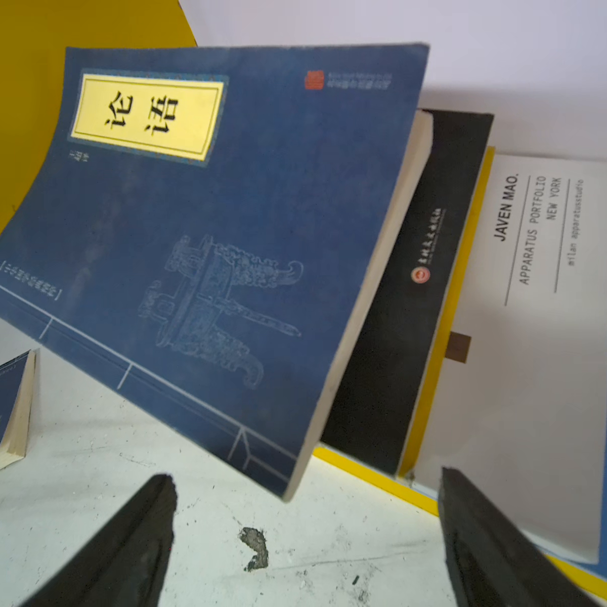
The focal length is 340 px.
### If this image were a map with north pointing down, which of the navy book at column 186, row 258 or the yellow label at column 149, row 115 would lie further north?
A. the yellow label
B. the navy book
B. the navy book

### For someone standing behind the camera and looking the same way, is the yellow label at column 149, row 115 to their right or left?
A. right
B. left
B. left

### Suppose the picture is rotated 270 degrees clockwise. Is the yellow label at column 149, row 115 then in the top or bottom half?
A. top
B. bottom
B. bottom

